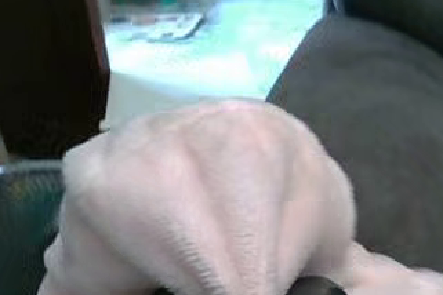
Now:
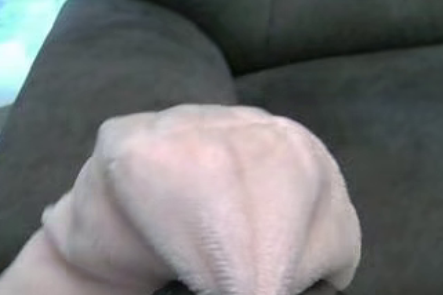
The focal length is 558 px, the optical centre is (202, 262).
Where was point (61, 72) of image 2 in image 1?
[318, 88]
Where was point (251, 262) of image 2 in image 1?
moved
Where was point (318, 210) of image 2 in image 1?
moved
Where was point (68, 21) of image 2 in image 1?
[320, 41]
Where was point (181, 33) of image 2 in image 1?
[437, 71]
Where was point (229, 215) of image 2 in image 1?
moved
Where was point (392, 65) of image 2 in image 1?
out of view
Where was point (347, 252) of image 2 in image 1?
moved
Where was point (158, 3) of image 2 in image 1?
[415, 37]
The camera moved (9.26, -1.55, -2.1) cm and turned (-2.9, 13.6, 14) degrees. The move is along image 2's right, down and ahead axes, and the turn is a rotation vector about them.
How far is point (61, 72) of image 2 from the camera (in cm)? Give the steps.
Match in image 1: (318, 88)
Lens distortion: small
Corrected for the turn = (318, 88) rotated by (2.9, -13.6, -14) degrees = (137, 52)
Disparity in x = 137 − 61 = 76 px
Pixels from centre = 137 − 202 = -65 px
Depth = (focal length × move right − pixels from centre × move ahead) ÷ disparity = (558 × 9.26 − (-65) × (-2.1)) ÷ 76 = (5167.08 − 136.5) ÷ 76 = 5030.58 ÷ 76 = 66.2 cm
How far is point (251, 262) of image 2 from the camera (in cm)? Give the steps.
Match in image 1: it moved, so can't triangulate
Estimated depth ≈ 7.9 cm
